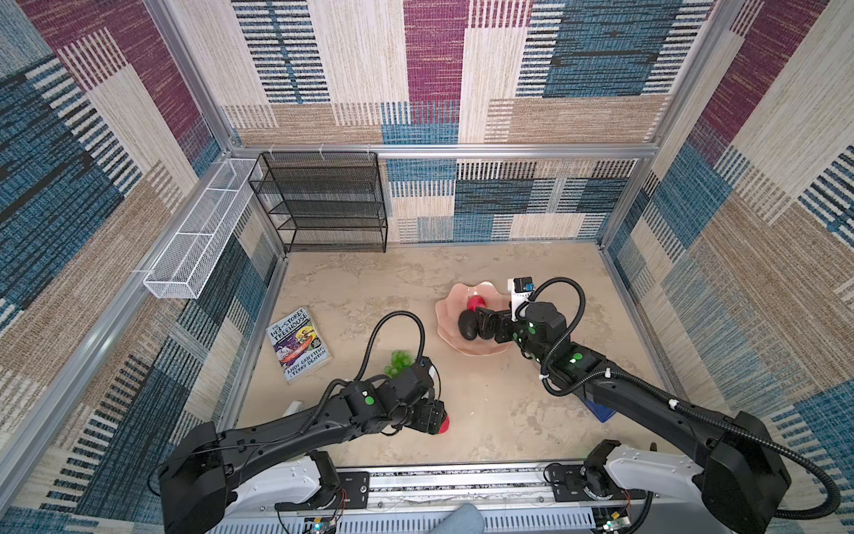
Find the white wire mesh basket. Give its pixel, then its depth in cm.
(183, 268), 71.8 cm
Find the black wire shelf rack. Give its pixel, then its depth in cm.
(318, 202), 112.9 cm
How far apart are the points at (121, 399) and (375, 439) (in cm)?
50.6
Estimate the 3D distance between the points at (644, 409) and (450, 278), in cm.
71.4
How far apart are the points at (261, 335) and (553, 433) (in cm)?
86.4
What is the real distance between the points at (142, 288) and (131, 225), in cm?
12.5
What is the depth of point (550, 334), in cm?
59.8
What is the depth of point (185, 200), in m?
0.790
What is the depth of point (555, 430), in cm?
83.2
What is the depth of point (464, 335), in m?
0.951
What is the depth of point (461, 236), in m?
1.259
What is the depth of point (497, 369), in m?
0.926
